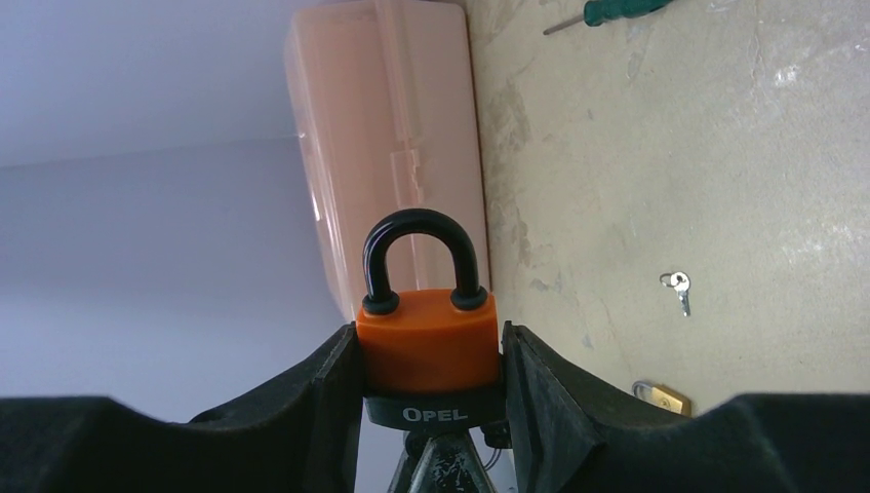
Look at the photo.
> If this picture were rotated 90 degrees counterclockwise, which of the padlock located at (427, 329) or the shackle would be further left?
the shackle
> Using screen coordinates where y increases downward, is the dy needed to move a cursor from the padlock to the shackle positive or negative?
negative
